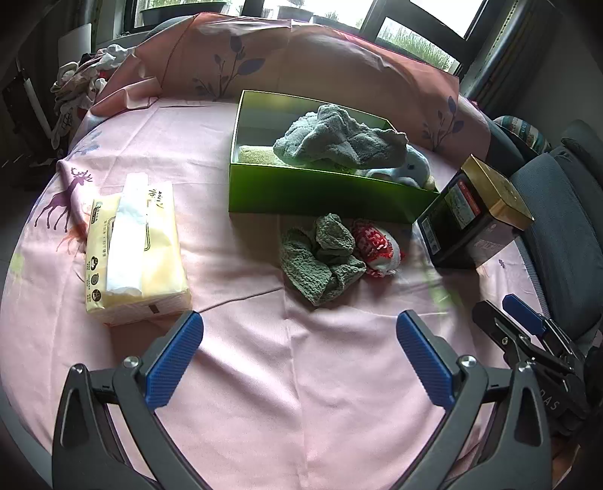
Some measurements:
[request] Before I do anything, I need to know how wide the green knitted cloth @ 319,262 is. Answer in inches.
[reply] 2.9 inches
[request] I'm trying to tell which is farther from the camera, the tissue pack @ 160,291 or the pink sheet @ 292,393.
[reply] the pink sheet
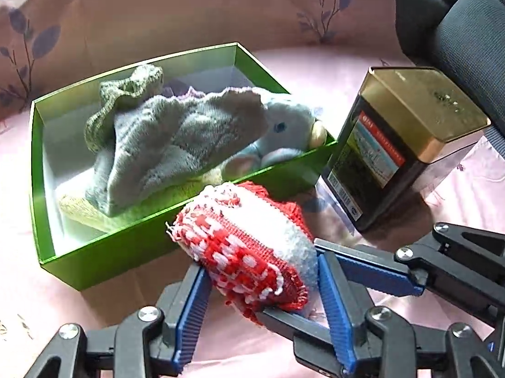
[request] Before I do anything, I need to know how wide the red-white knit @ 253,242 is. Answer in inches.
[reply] 2.5 inches
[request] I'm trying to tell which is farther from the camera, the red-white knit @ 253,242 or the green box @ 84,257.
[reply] the green box
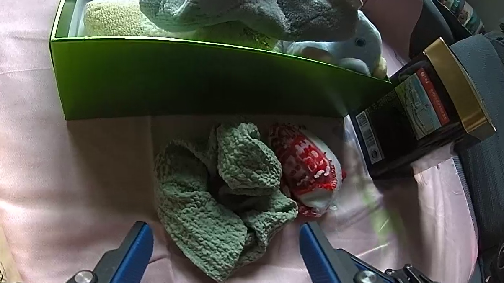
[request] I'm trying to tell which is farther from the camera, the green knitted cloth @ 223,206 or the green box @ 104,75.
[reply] the green knitted cloth
